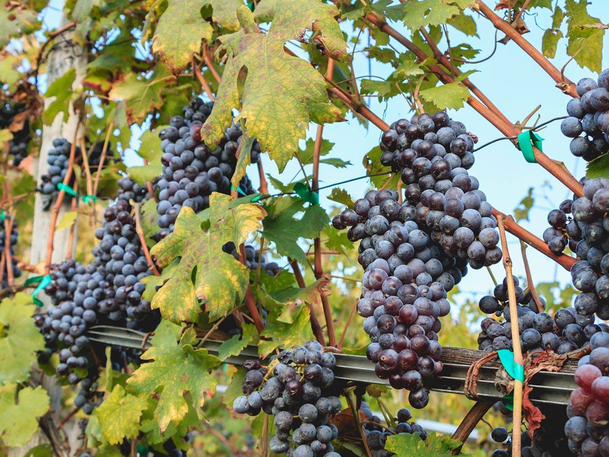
| depth gap pixel <173, 104> vs the green grape leaf at <276, 76> (m) | 0.307 |
| the metal rail camera range (m) | 0.634 |
| pixel <441, 2> depth estimate (m) | 0.683 |
| camera depth of the large grape bunch at <444, 185> (m) | 0.616 |
